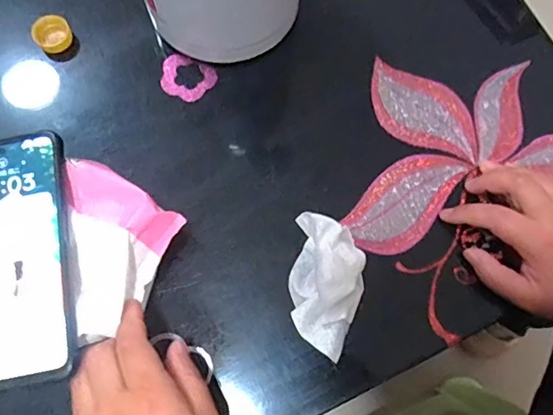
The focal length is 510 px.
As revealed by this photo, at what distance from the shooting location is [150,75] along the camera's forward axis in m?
0.44

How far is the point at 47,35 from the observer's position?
1.446 ft

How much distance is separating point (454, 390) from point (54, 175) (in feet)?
2.14

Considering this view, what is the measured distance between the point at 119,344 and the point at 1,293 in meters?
0.08

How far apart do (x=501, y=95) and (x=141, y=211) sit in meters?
0.32

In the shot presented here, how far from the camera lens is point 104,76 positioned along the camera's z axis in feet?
1.44

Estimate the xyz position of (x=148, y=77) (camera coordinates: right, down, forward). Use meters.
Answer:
(-0.110, -0.112, 0.442)

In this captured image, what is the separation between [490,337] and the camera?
2.608ft

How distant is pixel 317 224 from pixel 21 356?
0.21 m

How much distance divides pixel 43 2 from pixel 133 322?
1.032 feet

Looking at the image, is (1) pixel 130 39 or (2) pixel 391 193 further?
(1) pixel 130 39

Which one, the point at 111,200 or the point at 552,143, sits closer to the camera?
the point at 111,200

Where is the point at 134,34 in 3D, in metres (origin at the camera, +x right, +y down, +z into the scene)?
(-0.126, -0.153, 0.455)

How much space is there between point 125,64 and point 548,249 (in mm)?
368

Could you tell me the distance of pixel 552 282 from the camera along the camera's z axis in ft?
1.17

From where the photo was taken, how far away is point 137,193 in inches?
13.91

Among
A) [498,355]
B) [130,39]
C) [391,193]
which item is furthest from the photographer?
[498,355]

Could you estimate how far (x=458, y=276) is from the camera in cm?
40.3

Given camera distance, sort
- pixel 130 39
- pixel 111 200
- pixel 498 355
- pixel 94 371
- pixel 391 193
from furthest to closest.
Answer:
pixel 498 355, pixel 130 39, pixel 391 193, pixel 111 200, pixel 94 371

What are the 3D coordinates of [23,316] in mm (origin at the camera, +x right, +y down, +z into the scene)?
(-157, 68, 322)

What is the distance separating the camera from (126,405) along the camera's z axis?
0.29 meters

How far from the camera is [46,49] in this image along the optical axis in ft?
1.45
